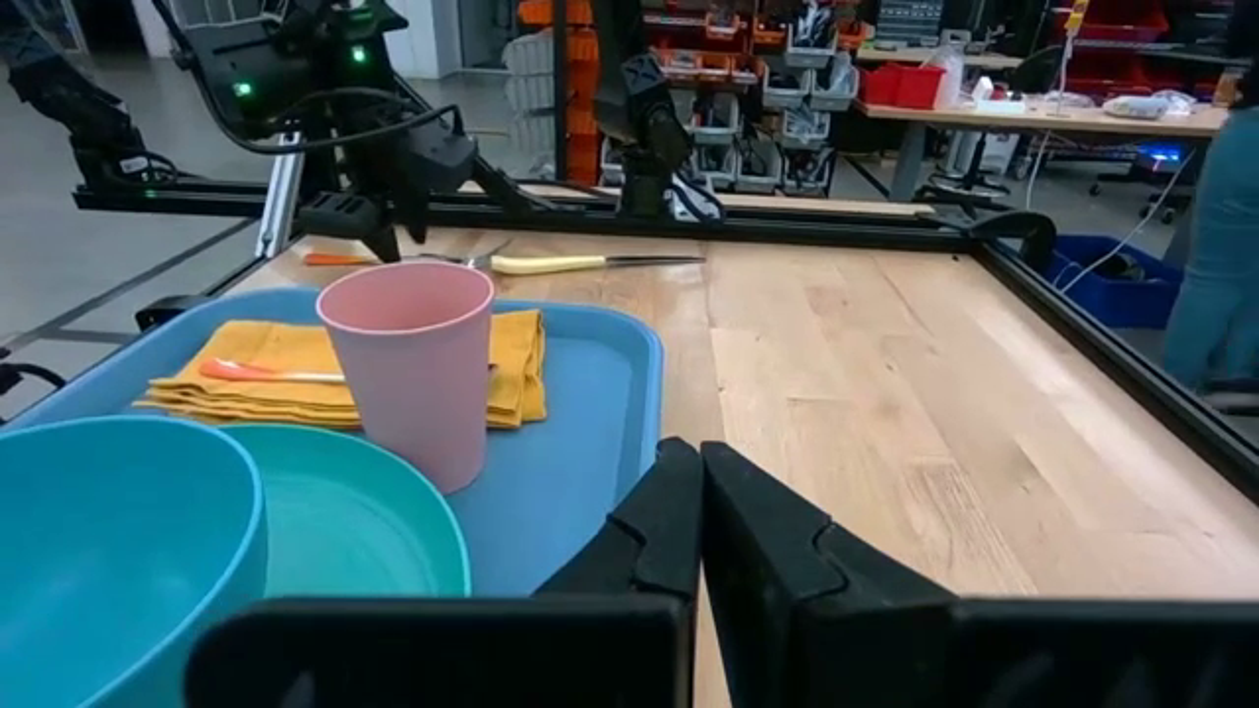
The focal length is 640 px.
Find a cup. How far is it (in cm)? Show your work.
Pixel: (404, 311)
Edge pixels: (398, 453), (406, 262)
Span in the image = sqrt((406 - 398)**2 + (453 - 262)**2) = 191 px
Physical span ~ 10.4 cm
Distance = focal length * physical span / span in the image = 640 * 10.4 / 191 = 34.8 cm
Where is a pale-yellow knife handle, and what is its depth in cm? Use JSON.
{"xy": [514, 266], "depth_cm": 61.3}
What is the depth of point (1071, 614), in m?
0.034
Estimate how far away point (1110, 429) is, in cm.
42.8
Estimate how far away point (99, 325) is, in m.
2.195
